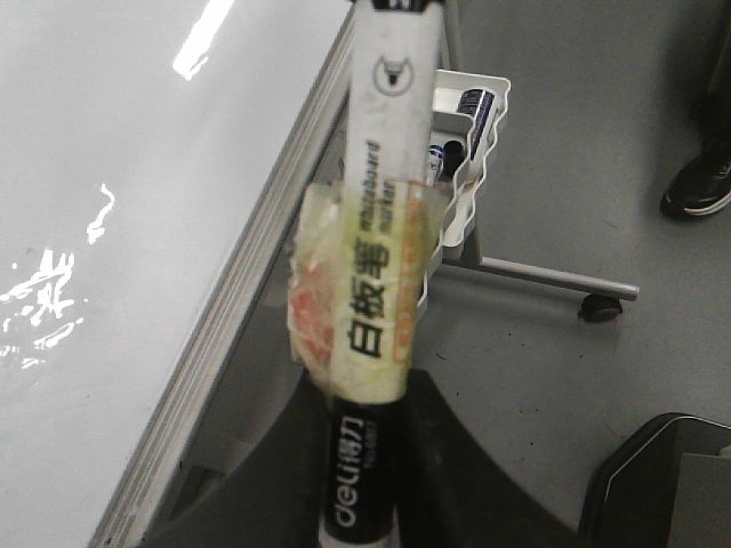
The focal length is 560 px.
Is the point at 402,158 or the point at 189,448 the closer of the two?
the point at 402,158

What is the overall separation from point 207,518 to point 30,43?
25.9 cm

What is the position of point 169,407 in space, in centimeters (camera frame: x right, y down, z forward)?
(-8.0, 6.3, 23.0)

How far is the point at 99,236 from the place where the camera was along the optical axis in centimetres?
23.6

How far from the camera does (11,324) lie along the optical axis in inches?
8.73

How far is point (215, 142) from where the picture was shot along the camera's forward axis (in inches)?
10.18

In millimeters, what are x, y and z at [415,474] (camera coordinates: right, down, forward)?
(8, 35, 88)

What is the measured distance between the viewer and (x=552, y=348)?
96.2 centimetres

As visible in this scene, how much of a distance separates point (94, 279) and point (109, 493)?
0.272ft

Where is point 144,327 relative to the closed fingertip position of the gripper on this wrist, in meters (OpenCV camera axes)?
(-0.090, -0.002, 0.113)

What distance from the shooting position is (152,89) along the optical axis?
0.853ft

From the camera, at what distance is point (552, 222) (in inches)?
41.51

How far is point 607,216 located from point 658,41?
1.435ft

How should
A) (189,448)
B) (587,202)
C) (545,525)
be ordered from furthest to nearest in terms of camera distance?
(587,202), (189,448), (545,525)

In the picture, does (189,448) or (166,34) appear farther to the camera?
(166,34)

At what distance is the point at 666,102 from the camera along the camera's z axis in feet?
3.69

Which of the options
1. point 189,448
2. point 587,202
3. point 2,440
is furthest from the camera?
point 587,202

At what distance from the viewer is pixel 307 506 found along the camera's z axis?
0.226 ft

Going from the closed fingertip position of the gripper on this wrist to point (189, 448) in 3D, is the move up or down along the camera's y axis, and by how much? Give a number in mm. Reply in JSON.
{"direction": "down", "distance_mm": 46}

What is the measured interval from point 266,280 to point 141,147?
0.08 meters

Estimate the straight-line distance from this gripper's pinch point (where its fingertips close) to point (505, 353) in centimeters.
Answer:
90.0

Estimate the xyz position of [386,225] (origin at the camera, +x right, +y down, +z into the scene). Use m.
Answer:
(0.004, -0.005, 0.102)

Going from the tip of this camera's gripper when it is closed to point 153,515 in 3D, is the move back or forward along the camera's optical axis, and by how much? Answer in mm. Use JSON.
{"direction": "forward", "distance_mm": 101}

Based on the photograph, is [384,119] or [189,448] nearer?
[384,119]

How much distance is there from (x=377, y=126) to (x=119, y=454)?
7.23 inches

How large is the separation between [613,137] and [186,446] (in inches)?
42.79

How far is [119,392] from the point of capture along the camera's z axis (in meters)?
0.22
